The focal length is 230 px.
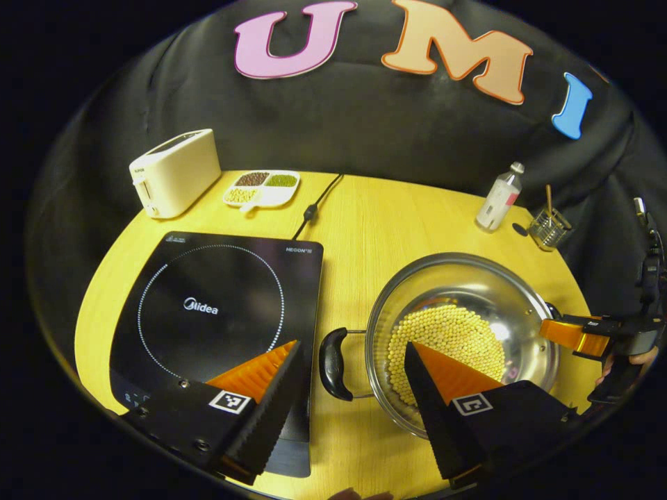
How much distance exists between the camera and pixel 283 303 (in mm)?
225

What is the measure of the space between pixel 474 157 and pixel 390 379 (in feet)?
1.824

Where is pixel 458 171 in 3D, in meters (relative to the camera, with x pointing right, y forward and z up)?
(0.313, 0.469, 0.231)

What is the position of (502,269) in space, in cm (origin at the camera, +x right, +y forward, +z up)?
(20.9, 21.7, -2.8)

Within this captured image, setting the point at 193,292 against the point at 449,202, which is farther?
the point at 449,202

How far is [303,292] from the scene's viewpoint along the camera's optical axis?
0.780 ft

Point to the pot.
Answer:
(460, 333)

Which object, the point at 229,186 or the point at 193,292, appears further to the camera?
the point at 229,186

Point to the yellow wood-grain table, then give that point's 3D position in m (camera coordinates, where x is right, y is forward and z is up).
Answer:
[384, 222], at (0.094, 0.400, 0.058)

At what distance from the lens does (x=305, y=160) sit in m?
0.522

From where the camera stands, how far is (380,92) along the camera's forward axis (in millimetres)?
339

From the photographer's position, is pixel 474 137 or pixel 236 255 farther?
pixel 474 137

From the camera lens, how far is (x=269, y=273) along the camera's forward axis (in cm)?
25.3

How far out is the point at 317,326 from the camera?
256 mm

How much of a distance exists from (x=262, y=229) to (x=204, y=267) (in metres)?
0.146

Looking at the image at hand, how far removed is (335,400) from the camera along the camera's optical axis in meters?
0.184

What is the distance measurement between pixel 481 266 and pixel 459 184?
0.386 m

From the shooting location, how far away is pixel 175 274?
23.6 cm

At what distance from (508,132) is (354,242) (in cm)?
48.2

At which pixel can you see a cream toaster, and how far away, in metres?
(176, 172), 0.329 metres

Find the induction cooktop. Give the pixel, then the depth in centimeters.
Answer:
(217, 319), 20.2 centimeters
